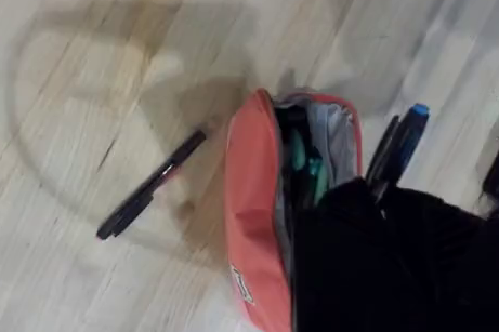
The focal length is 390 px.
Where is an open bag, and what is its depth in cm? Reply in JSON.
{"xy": [261, 215], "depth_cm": 31.6}
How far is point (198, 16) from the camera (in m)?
0.34
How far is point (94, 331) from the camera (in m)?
0.36
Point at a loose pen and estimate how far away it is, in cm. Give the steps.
Position in the image: (150, 184)
Endpoints: (100, 238), (206, 133)
Size in the image = sqrt((206 - 100)**2 + (238 - 133)**2) = 149 px
True size ~ 12.9 cm
Depth = focal length * true size / size in the image = 390 * 12.9 / 149 = 33.8 cm
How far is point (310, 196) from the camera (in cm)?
37.3
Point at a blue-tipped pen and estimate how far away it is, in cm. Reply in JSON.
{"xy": [402, 144], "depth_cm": 19.0}
